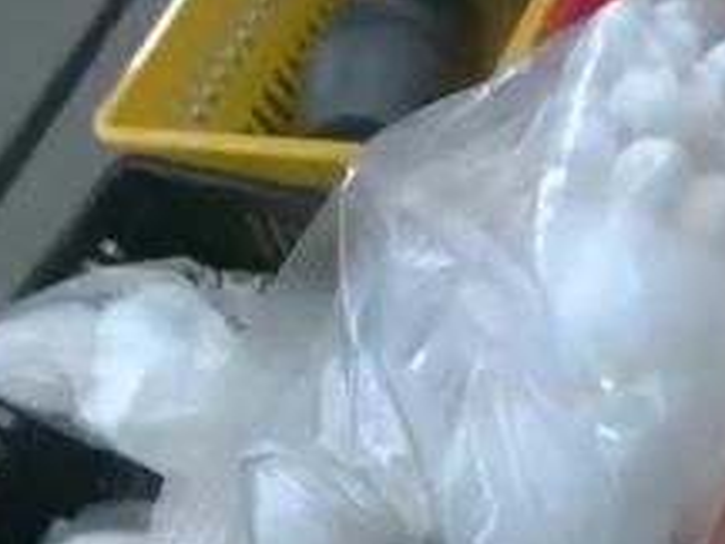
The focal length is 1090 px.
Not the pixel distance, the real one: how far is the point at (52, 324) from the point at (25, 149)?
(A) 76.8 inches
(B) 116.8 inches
(A)
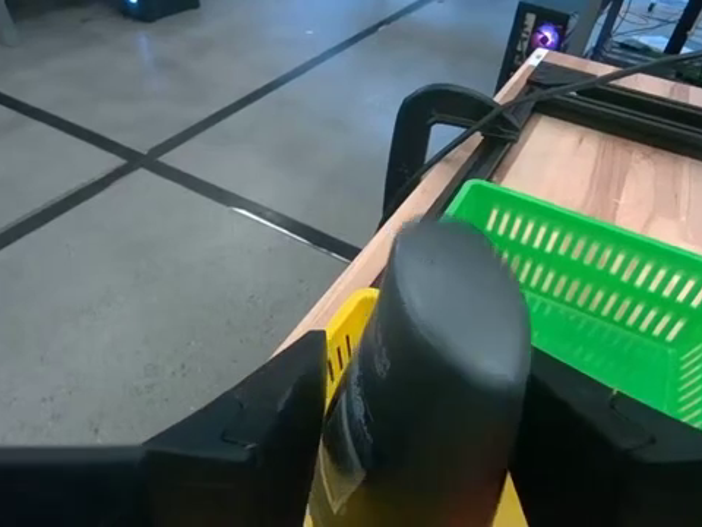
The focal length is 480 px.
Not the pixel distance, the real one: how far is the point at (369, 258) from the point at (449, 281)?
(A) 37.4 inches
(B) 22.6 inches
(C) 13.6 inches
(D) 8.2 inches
(D)
